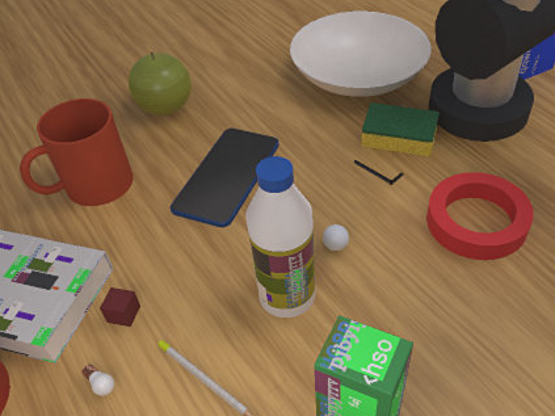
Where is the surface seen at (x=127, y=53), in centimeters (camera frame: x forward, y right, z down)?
(94.9, -23.2, -24.0)

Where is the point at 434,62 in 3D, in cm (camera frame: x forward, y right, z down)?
(87.8, 23.3, -21.4)

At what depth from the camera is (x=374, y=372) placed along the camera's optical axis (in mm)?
321

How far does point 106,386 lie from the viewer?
0.530 metres

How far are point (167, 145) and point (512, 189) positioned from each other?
0.432 m

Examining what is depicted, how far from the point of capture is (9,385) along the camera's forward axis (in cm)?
55.6

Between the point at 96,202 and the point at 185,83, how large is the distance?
0.666 ft

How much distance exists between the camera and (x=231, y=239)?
0.664 m

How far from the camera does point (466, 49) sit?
2.252ft

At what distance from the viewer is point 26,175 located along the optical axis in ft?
2.203

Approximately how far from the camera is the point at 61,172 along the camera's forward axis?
687 mm

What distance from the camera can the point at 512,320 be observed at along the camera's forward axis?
1.848 ft

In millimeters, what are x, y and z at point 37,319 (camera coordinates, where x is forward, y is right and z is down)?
(570, -229, 107)

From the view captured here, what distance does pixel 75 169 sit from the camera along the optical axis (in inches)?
26.56
